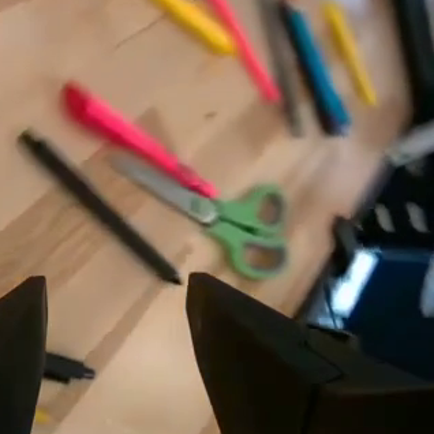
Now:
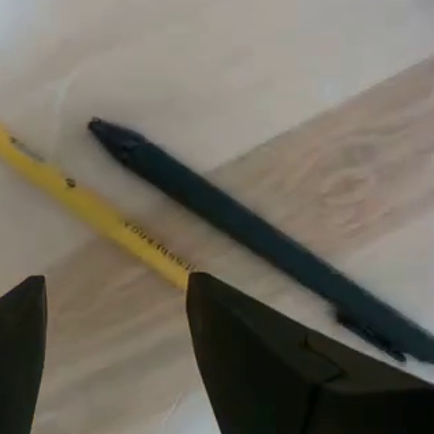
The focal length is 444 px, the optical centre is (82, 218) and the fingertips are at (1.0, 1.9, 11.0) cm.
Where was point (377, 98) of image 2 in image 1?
[12, 232]
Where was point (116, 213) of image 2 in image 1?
out of view
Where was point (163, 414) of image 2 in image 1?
out of view
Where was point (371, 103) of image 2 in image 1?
[9, 235]
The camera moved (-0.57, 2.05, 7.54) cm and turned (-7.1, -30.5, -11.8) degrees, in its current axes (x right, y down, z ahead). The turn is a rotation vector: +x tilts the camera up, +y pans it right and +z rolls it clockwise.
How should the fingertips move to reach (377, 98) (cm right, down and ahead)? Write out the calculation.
Same point in image 1: (12, 232)
Lens distortion: small
With the camera's turn undone = (12, 232) rotated by (7.1, 30.5, 11.8) degrees = (261, 185)
Parallax in x = 261 - 377 = -116 px
Pixels from centre = 261 - 82 = 179 px
Depth = (focal length × move right - pixels from centre × move ahead) / parallax = (444 × (-0.57) - 179 × 7.54) / (-116) = (-253.08 - 1349.66) / (-116) = -1602.74 / (-116) = 13.8 cm
Right of the camera = (x - centre x) × depth / focal length = (377 - 82) × 13.8 / 444 = 9.2 cm
Down from the camera = (y - centre y) × depth / focal length = (98 - 218) × 13.8 / 444 = -3.7 cm
From the fingertips = (right, down, depth) - fingertips = (9.2, -3.7, 13.8) - (1.0, 1.9, 11.0) = (8.2, -5.6, 2.8) cm
Would the fingertips close on that exact spot? no
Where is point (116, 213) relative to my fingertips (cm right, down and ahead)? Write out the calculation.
Same point in image 1: out of view, so can't triangulate
Depth ≈ 13.1 cm
Right of the camera = (x - centre x) × depth / focal length = (116 - 82) × 13.1 / 444 = 1.0 cm
Down from the camera = (y - centre y) × depth / focal length = (213 - 218) × 13.1 / 444 = -0.1 cm
From the fingertips = (right, down, depth) - fingertips = (1.0, -0.1, 13.1) - (1.0, 1.9, 11.0) = (0.0, -2.0, 2.1) cm
Would the fingertips close on that exact spot? no
